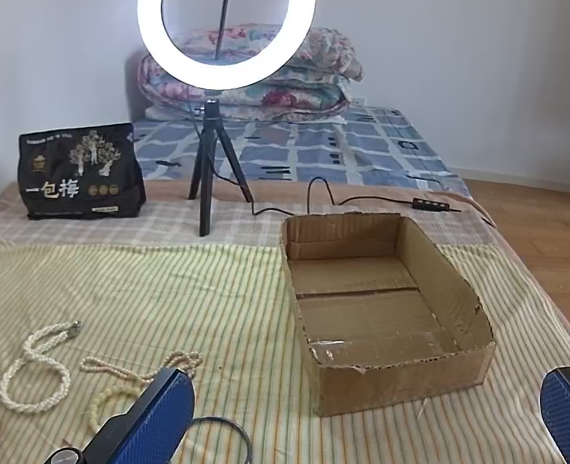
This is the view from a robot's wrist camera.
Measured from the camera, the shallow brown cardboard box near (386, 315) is 17 in away.
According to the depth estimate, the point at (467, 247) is 23 in from the camera.
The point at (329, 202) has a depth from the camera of 28 in.
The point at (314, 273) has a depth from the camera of 20 in.
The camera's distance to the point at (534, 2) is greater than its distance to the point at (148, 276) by 37 in.
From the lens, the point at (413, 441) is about 12 in away.
